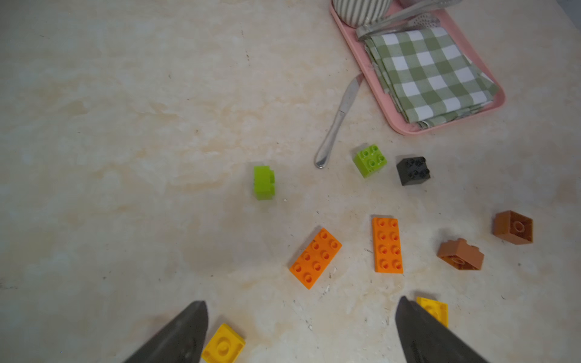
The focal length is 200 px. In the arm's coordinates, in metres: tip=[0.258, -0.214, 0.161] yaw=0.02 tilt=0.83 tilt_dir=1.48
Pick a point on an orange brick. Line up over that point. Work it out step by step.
Orange brick: at (309, 266)
Where the gripper would land: (283, 286)
Offset right in the image ≈ 0.029 m
Offset up in the image ≈ 0.019 m
Image right, in the arm's axes = (cos(yaw), sin(yaw)) = (cos(0.02), sin(0.02)) = (1.000, 0.020)
Image up, in the arm's axes = (-sin(yaw), cos(yaw)) = (-0.020, 1.000)
Move = offset right * image right + offset up * image up = 0.029 * (1.000, 0.020) + 0.019 * (-0.020, 1.000) = (0.029, 0.020) m
New position = tip + move = (0.258, -0.214) + (0.029, 0.020) = (0.287, -0.194) m
Length of the move = sqrt(0.029^2 + 0.020^2) = 0.035 m
Lined up to begin with (within 0.02 m)? 0.035 >= 0.02, so no
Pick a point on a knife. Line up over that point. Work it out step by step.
Knife: at (321, 158)
Where the gripper would land: (283, 286)
Offset right in the image ≈ 0.052 m
Offset up in the image ≈ 0.156 m
Image right, in the arm's axes = (cos(yaw), sin(yaw)) = (cos(0.02), sin(0.02)) = (1.000, 0.020)
Image up, in the arm's axes = (-sin(yaw), cos(yaw)) = (-0.020, 1.000)
Move = offset right * image right + offset up * image up = 0.052 * (1.000, 0.020) + 0.156 * (-0.020, 1.000) = (0.049, 0.157) m
New position = tip + move = (0.258, -0.214) + (0.049, 0.157) = (0.307, -0.057) m
Length of the move = sqrt(0.049^2 + 0.157^2) = 0.164 m
Lined up to begin with (within 0.02 m)? 0.164 >= 0.02, so no
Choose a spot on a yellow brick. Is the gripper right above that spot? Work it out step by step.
Yellow brick: at (224, 347)
Where the gripper would land: (283, 286)
Offset right in the image ≈ -0.058 m
Offset up in the image ≈ -0.052 m
Image right, in the arm's axes = (cos(yaw), sin(yaw)) = (cos(0.02), sin(0.02)) = (1.000, 0.020)
Image up, in the arm's axes = (-sin(yaw), cos(yaw)) = (-0.020, 1.000)
Move = offset right * image right + offset up * image up = -0.058 * (1.000, 0.020) + (-0.052) * (-0.020, 1.000) = (-0.057, -0.053) m
New position = tip + move = (0.258, -0.214) + (-0.057, -0.053) = (0.201, -0.267) m
Length of the move = sqrt((-0.057)^2 + (-0.053)^2) = 0.078 m
Lined up (within 0.02 m)? 0.078 >= 0.02, so no
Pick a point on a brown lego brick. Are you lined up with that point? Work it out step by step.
Brown lego brick: at (513, 226)
Where the gripper would land: (283, 286)
Offset right in the image ≈ 0.288 m
Offset up in the image ≈ 0.063 m
Image right, in the arm's axes = (cos(yaw), sin(yaw)) = (cos(0.02), sin(0.02)) = (1.000, 0.020)
Image up, in the arm's axes = (-sin(yaw), cos(yaw)) = (-0.020, 1.000)
Move = offset right * image right + offset up * image up = 0.288 * (1.000, 0.020) + 0.063 * (-0.020, 1.000) = (0.287, 0.069) m
New position = tip + move = (0.258, -0.214) + (0.287, 0.069) = (0.545, -0.145) m
Length of the move = sqrt(0.287^2 + 0.069^2) = 0.295 m
Lined up (within 0.02 m)? 0.295 >= 0.02, so no
